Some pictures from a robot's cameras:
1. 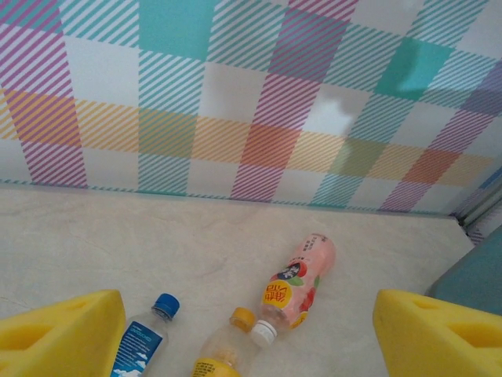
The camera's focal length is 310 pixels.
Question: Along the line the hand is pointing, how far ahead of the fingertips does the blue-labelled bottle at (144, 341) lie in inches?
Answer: 6.5

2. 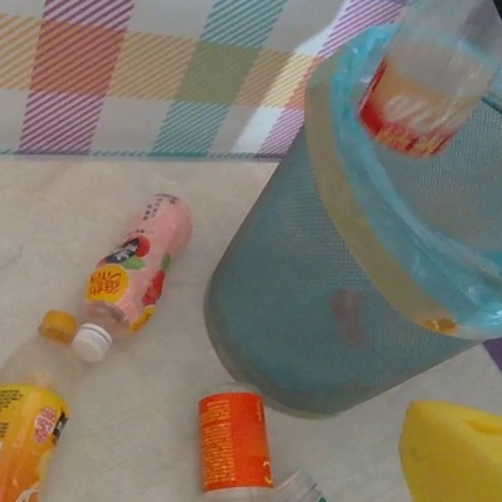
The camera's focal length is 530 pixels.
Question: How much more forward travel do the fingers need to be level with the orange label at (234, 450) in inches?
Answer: 9.4

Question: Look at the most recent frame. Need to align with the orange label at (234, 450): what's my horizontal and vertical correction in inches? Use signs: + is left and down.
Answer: (-1.5, 10.9)

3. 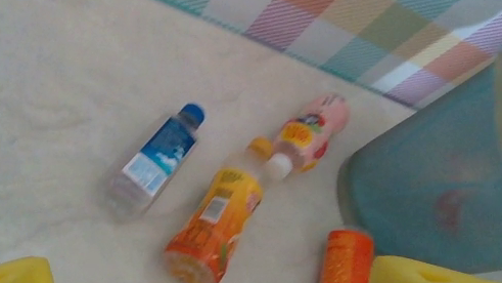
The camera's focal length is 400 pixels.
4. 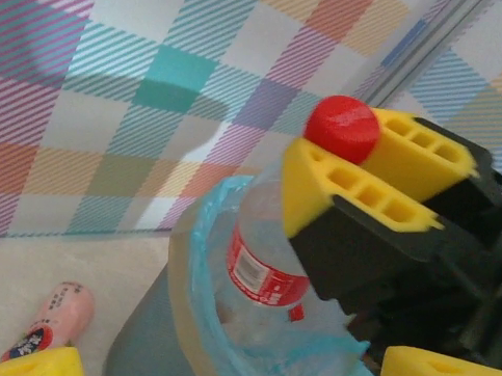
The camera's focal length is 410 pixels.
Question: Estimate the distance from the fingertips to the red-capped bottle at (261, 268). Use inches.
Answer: 5.3

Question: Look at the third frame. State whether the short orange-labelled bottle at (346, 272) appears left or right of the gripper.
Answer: right

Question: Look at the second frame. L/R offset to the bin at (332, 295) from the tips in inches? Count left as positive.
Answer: -4.3

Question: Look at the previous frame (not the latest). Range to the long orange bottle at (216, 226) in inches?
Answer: 16.2

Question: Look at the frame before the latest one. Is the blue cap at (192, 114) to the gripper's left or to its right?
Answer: left

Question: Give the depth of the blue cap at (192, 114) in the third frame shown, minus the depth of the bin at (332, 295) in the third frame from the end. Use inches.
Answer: 3.6

